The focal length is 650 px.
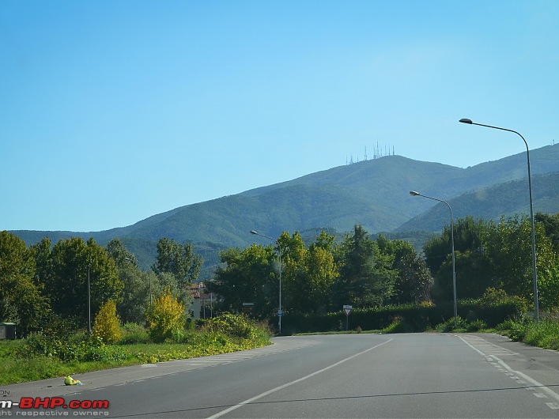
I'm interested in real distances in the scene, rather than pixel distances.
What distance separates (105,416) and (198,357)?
1573cm

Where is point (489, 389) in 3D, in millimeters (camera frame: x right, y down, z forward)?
(3973, 3411, 12431)

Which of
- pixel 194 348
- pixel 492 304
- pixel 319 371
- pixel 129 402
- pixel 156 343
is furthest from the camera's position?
pixel 492 304

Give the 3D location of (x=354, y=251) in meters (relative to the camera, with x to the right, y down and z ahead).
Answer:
(8.91, 4.93, 77.73)

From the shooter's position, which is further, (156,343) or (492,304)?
(492,304)

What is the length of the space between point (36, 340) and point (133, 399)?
31.5 feet

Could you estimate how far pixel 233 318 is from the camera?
35.2 meters

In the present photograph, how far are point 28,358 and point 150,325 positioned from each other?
819 inches

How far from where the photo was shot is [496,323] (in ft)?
190

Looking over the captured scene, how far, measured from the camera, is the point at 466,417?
9222 mm

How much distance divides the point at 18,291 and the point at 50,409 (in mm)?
59833

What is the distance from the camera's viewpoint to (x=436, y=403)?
10581 millimetres

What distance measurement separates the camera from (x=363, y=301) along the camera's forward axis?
247 ft

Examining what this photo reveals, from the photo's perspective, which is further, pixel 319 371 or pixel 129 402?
pixel 319 371

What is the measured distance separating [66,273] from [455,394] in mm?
67051

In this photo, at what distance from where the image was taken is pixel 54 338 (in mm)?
19955

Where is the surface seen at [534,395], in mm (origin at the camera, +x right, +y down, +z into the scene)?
(4436, 3245, 11425)

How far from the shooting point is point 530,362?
19.0m

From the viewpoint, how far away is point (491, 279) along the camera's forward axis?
7241 centimetres

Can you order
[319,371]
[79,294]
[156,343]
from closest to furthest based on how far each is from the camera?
1. [319,371]
2. [156,343]
3. [79,294]

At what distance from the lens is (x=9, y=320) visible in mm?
65386

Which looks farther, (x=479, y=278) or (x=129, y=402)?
(x=479, y=278)

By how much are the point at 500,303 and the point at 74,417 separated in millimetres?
53843
